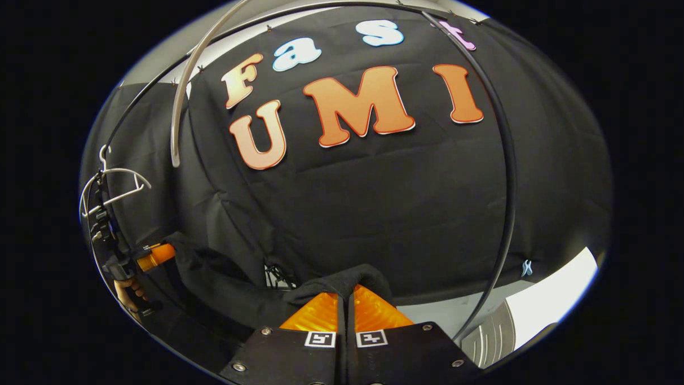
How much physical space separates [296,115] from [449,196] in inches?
28.91

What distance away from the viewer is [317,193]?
0.775 m

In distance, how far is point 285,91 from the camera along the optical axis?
62.4 cm

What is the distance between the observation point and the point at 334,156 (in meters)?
0.693

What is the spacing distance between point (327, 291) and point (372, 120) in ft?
2.047

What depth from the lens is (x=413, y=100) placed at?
1.807 feet

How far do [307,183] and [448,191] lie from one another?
605 mm

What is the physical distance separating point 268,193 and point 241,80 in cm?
70.5

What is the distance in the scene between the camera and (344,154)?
681 millimetres

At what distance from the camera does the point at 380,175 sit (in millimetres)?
689

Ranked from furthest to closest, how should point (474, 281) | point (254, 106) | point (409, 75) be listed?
point (474, 281)
point (254, 106)
point (409, 75)

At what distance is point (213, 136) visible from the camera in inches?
30.55

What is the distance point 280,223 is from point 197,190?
53.3cm

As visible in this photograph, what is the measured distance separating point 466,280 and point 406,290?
0.421 meters

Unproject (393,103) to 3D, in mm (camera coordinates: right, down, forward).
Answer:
(184, -365, 560)

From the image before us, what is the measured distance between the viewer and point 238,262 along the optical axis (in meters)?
0.834

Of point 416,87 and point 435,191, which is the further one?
point 435,191

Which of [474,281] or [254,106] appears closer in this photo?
[254,106]

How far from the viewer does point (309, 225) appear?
85.2cm

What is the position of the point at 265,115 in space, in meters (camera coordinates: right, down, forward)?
(-0.328, -0.381, 0.667)

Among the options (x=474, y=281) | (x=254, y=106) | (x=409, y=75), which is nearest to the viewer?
(x=409, y=75)

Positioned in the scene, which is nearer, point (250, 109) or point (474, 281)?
point (250, 109)

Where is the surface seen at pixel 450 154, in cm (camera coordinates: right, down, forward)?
(42.6, -17.0, 60.2)
